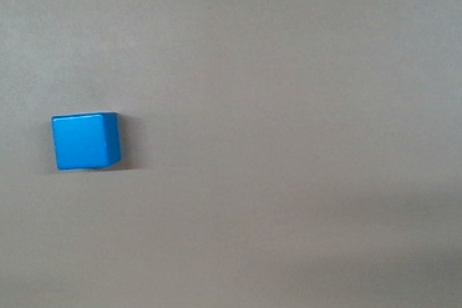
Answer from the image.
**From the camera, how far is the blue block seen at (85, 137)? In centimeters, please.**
44.4 centimeters.

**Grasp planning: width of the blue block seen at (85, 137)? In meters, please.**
0.059 meters.

